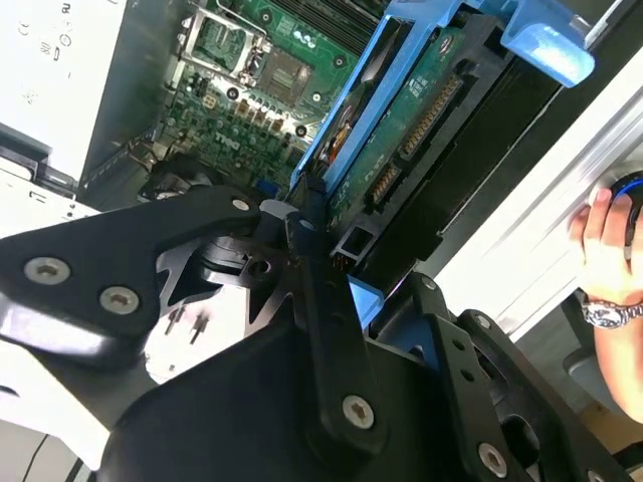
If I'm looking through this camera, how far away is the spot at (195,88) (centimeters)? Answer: around 37.8 centimeters
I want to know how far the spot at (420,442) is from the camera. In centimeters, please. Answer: around 7.2 centimeters
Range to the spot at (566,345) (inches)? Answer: around 69.3 inches
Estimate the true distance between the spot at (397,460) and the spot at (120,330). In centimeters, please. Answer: around 5.0 centimeters
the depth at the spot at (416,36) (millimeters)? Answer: around 131 millimeters
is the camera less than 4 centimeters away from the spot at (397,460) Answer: no
